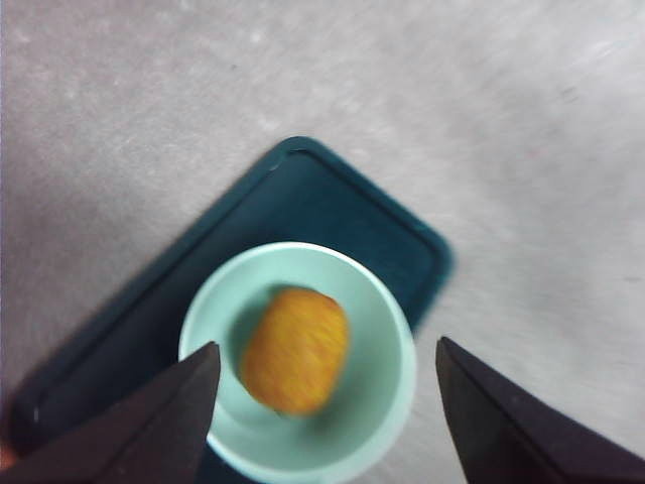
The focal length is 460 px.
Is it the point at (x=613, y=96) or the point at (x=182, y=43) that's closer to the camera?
The point at (x=182, y=43).
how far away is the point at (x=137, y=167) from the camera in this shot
Roughly 32.5cm.
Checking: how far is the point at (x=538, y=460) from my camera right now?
I'd say 7.3cm.
